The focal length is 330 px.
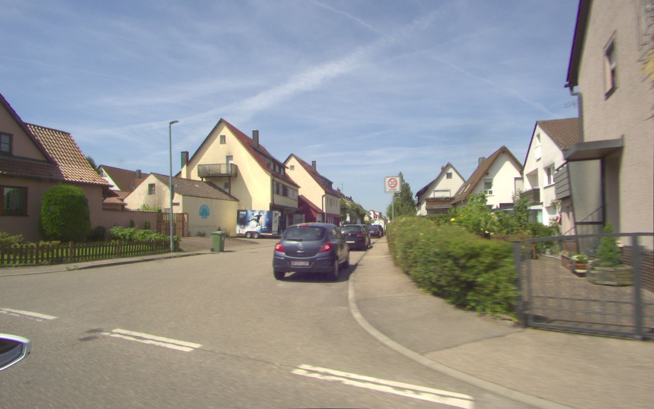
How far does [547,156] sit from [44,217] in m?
29.7

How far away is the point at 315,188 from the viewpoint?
166 feet

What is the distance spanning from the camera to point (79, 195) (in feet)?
54.2

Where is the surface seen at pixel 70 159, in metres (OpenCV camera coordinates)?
(-15.07, -2.89, 19.63)

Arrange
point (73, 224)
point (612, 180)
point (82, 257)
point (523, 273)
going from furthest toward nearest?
point (73, 224) → point (82, 257) → point (612, 180) → point (523, 273)

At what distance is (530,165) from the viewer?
2679 centimetres

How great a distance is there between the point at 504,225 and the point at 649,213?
8429mm

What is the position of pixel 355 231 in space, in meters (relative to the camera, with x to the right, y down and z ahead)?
(1.61, 1.16, 19.41)

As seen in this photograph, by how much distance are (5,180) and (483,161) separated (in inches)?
1794

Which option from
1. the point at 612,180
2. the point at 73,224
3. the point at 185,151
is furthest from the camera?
the point at 185,151

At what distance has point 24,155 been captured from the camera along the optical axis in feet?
56.3

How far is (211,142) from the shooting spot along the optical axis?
36.0 m

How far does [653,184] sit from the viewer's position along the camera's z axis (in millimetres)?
6325

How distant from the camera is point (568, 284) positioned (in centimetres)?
744

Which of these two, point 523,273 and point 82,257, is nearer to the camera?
point 523,273

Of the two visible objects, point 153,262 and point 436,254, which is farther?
point 153,262

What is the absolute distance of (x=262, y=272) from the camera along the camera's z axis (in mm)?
10173

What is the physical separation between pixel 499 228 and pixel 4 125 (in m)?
24.0

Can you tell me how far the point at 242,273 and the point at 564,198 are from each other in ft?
40.9

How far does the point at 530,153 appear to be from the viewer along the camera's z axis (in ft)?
87.6

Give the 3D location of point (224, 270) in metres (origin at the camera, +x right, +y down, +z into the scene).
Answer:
(-3.35, 1.86, 10.92)

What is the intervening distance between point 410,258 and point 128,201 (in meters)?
29.7
